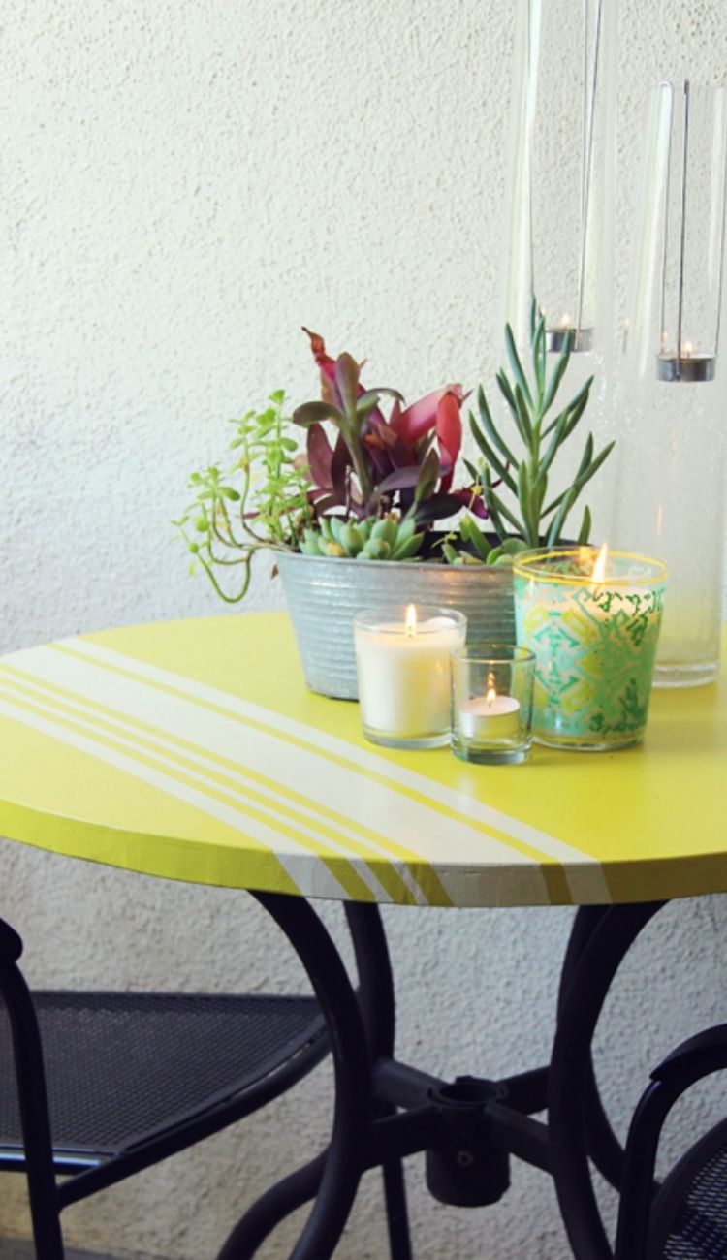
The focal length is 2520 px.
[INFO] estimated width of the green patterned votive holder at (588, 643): 0.08 m
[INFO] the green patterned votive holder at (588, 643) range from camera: 1.43 m
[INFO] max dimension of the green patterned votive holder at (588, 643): 0.12 m
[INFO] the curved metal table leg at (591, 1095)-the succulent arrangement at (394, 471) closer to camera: The succulent arrangement
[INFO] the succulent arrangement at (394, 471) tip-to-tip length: 0.27 m
